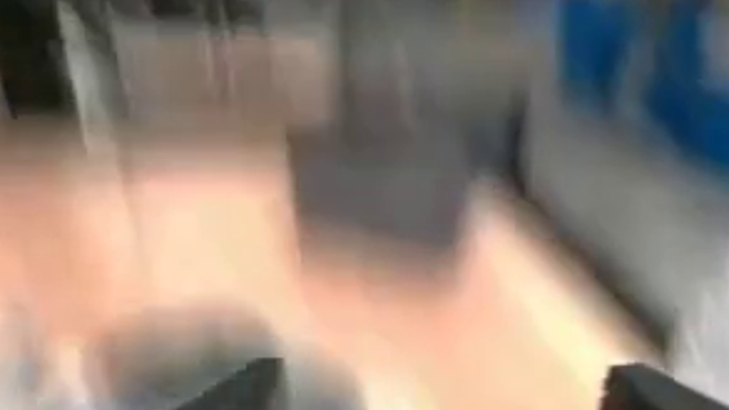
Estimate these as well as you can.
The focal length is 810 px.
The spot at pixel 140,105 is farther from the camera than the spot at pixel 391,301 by 17.8 cm.
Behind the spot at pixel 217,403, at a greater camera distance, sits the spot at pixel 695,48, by 235.5 cm.
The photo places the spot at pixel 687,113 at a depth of 242.9 cm.
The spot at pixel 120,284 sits 47.8 cm from the camera.
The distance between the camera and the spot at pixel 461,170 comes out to 52.7 cm.
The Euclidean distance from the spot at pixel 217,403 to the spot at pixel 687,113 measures 255.6 cm.
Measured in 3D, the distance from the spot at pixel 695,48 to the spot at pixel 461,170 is 217.4 cm.
